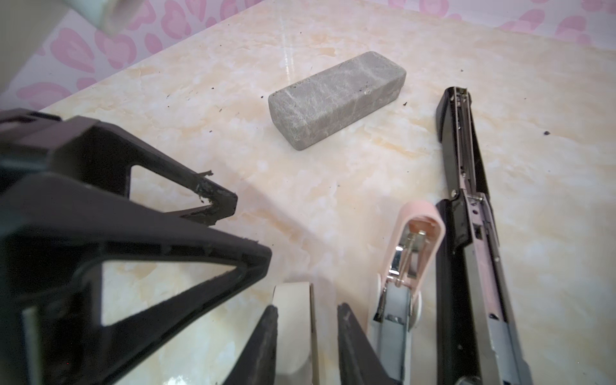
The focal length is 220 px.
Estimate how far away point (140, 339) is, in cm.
7.2
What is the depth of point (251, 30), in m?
0.423
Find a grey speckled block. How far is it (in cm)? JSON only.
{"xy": [319, 105], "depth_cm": 22.9}
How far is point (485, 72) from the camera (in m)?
0.302
